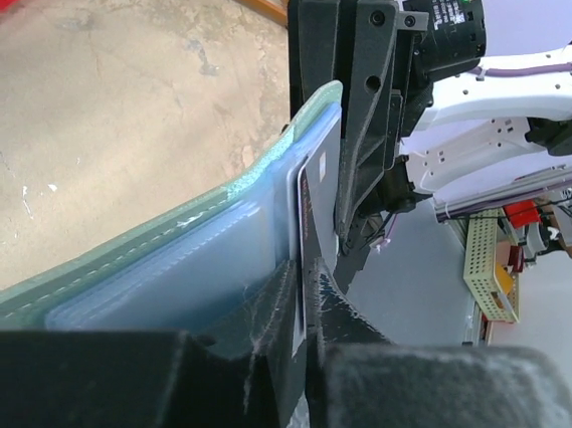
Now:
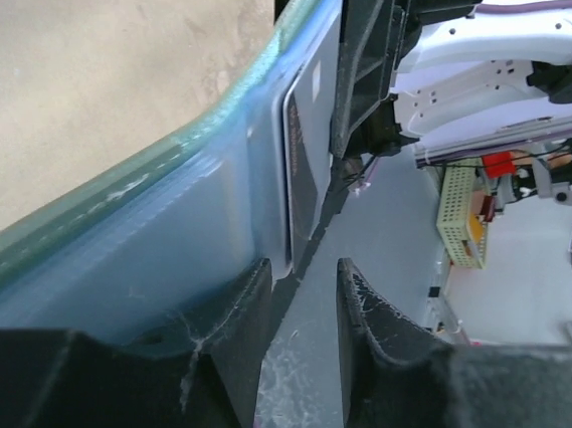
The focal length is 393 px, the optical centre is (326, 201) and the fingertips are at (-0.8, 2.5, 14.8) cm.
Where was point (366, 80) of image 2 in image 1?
[369, 159]
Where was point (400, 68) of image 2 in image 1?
[414, 130]
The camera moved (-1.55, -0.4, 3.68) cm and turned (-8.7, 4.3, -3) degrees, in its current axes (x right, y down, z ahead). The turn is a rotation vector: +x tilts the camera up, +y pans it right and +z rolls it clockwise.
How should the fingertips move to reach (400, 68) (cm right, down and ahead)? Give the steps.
Match in image 1: (414, 130)
Lens distortion: small
Without the rotation = (414, 130) rotated by (8.7, -4.3, 3) degrees = (392, 72)
Shift in x = 392 - 400 = -8 px, too small to triangulate
Estimated depth ≈ 35.6 cm
Right of the camera = (x - centre x) * depth / focal length = (400 - 326) * 35.6 / 393 = 6.7 cm
Down from the camera = (y - centre y) * depth / focal length = (68 - 201) * 35.6 / 393 = -12.0 cm
From the fingertips = (right, down, depth) - fingertips = (6.7, -12.0, 35.6) - (-0.8, 2.5, 14.8) = (7.5, -14.5, 20.8) cm
If I closed now, would that point be between the fingertips? no
